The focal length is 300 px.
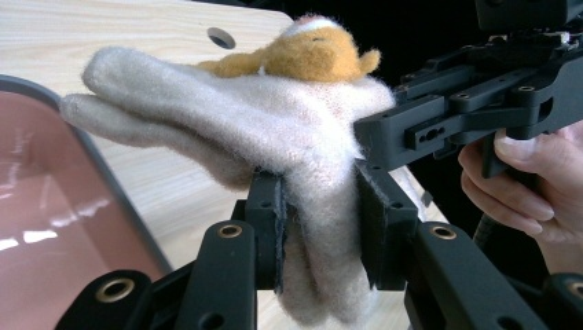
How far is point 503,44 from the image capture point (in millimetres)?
160

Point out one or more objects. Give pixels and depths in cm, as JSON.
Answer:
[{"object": "pink tray", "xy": [41, 227], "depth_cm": 23.0}]

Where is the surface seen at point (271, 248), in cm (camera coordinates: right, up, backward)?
(-0.5, -2.0, -7.1)

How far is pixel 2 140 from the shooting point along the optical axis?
8.69 inches

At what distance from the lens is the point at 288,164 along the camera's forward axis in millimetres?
85

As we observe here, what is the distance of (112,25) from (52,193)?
0.800 feet

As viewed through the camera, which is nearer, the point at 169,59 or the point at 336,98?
the point at 336,98

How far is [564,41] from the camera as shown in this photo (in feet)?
0.453

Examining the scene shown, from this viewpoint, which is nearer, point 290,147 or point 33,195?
point 290,147

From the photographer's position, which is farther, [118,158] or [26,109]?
[118,158]

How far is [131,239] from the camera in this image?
0.661 ft

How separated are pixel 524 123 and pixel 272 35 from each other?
548 millimetres

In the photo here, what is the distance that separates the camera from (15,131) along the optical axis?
0.219m

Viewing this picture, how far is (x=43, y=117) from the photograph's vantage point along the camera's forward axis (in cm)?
21.1

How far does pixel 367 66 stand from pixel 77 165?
0.212 m

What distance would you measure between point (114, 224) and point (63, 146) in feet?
0.233

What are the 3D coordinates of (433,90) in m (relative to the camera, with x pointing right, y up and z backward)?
(0.074, 0.039, -0.156)

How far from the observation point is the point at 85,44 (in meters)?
0.342
